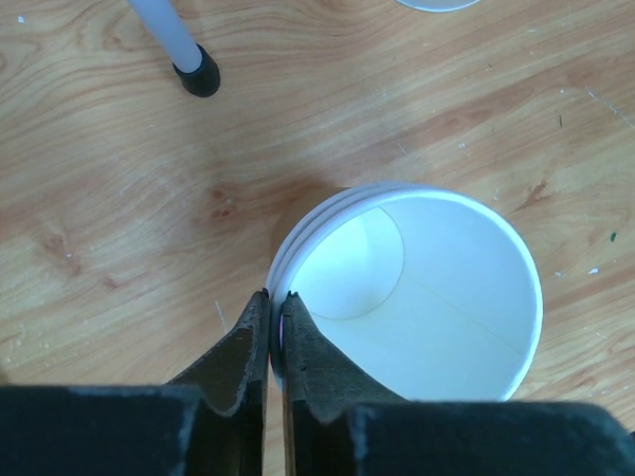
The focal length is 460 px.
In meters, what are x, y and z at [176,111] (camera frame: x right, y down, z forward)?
(-0.075, -0.067, 0.238)

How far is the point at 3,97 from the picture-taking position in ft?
0.715

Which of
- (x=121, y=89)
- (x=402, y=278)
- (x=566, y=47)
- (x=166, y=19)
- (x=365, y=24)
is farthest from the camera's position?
(x=566, y=47)

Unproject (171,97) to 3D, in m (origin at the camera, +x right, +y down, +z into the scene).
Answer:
(-0.077, -0.074, 0.236)

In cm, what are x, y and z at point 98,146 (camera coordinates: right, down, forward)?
(-11.5, -4.8, 23.3)

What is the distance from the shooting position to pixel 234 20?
0.775 ft

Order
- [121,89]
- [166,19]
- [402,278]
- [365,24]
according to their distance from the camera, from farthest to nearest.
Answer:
[365,24] → [121,89] → [402,278] → [166,19]

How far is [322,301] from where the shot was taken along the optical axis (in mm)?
210

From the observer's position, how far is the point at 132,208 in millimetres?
243

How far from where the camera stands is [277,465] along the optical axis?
0.294 meters

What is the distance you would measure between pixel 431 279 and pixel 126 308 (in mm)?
168

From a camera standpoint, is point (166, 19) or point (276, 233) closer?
point (166, 19)

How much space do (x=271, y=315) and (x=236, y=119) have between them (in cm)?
15.2

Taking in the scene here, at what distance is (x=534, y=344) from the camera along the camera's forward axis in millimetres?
155

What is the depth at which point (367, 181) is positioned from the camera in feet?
0.884

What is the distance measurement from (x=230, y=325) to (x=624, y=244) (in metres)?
0.265

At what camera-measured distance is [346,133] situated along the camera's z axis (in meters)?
0.261

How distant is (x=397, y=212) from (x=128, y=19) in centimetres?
16.5

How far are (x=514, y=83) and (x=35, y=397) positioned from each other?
0.299 meters

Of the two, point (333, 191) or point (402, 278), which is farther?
point (333, 191)

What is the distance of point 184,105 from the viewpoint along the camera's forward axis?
239 millimetres

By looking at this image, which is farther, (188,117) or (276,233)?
(276,233)

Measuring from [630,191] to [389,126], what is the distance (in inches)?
6.69
